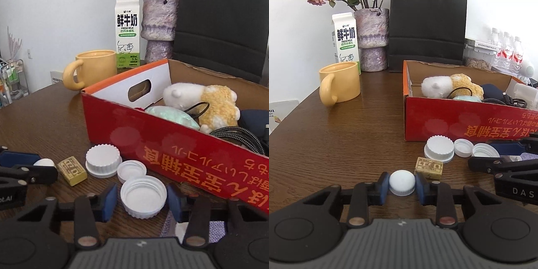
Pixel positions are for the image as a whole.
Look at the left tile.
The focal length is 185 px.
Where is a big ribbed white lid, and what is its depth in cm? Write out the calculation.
Pixel: (103, 160)
Edges: (85, 160), (122, 160)
Size in the image = 122 - 85 = 37 px
True size ≈ 4.0 cm
Distance from the camera = focal length · true size / size in the image = 185 · 4.0 / 37 = 20.0 cm
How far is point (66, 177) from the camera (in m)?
0.175
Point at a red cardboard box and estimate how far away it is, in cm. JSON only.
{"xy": [191, 152], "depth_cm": 15.3}
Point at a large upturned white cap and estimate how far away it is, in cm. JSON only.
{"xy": [144, 196], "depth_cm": 15.9}
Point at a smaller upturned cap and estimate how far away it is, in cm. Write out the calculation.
Pixel: (131, 171)
Edges: (117, 174), (144, 165)
Size in the image = √((144 - 117)² + (174 - 165)²) = 28 px
True size ≈ 3.0 cm
Distance from the camera = focal length · true size / size in the image = 185 · 3.0 / 28 = 19.8 cm
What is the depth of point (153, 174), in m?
0.195
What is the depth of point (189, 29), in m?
0.418
